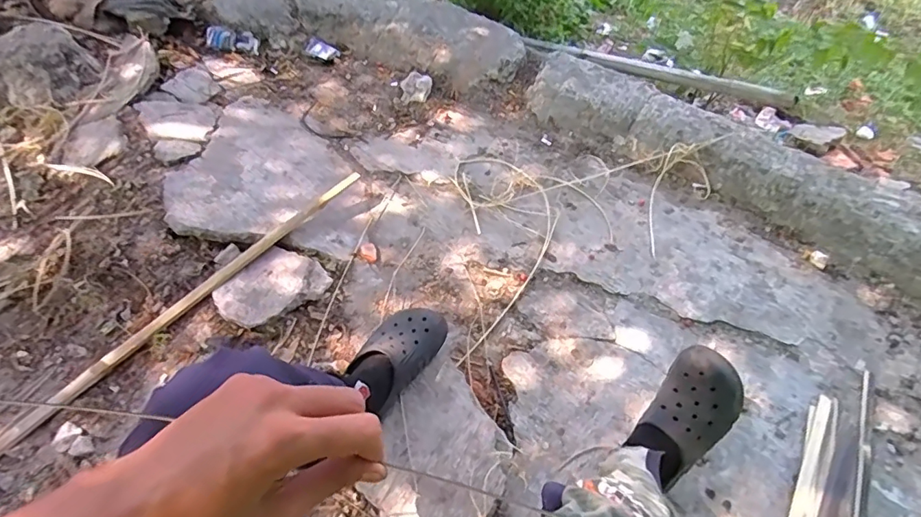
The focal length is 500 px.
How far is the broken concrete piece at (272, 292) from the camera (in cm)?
106.4
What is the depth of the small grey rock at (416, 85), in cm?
153.5
